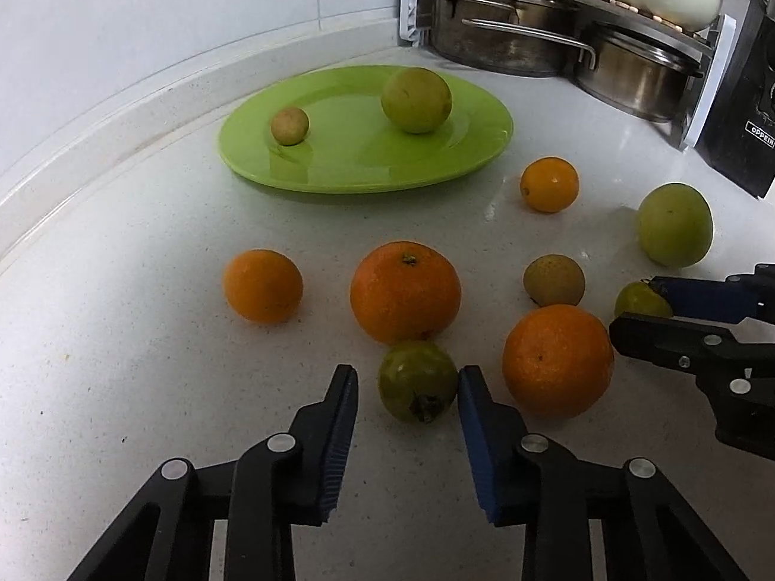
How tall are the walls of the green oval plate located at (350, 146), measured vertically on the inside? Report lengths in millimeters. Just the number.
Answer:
15
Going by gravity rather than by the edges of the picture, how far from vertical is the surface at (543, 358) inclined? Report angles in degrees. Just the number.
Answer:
54
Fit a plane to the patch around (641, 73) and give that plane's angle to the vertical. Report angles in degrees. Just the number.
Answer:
7
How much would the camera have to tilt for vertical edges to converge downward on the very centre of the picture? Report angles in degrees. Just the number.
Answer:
38
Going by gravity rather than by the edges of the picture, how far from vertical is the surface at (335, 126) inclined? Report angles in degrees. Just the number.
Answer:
89
